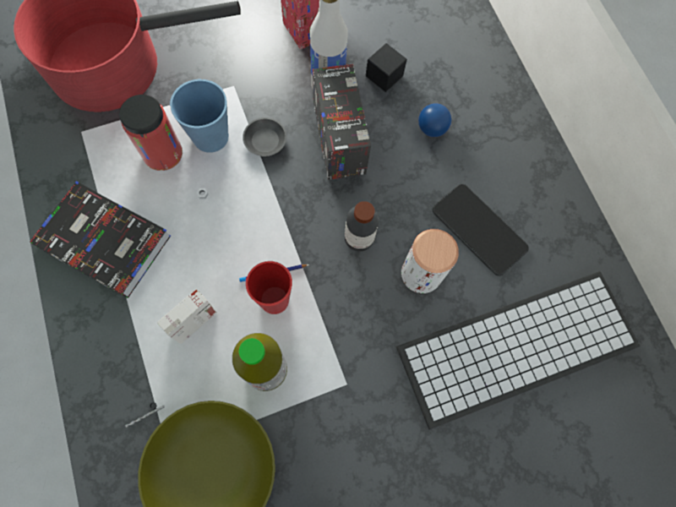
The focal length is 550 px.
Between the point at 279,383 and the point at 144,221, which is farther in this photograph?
the point at 144,221

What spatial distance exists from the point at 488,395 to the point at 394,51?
60.3cm

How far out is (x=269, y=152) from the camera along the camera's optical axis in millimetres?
950

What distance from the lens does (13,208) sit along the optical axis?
178.6 centimetres

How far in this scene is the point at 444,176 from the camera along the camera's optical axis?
0.95m

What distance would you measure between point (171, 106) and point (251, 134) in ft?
0.49

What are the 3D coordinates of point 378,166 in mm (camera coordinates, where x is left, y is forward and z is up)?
(-71, 955, 151)

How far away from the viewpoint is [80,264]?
2.802 feet

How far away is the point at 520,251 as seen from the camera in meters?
0.90

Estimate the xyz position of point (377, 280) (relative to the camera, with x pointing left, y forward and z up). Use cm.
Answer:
(-6.4, 88.9, -4.4)

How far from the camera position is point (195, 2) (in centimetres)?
105.6

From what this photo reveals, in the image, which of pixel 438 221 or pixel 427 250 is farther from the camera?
pixel 438 221

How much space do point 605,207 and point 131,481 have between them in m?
0.86

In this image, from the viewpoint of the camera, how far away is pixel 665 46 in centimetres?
207.4

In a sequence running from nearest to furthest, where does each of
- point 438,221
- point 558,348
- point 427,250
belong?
point 427,250 → point 558,348 → point 438,221

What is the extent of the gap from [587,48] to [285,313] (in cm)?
62.5

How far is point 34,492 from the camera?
152.1cm

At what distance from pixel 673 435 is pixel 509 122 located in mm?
569

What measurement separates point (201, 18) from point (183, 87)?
11.9 cm

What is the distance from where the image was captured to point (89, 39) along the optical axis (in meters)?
1.02

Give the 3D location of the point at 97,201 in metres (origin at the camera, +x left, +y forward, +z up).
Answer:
(0.389, 0.889, 0.084)

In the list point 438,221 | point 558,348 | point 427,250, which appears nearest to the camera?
point 427,250

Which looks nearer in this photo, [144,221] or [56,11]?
[144,221]
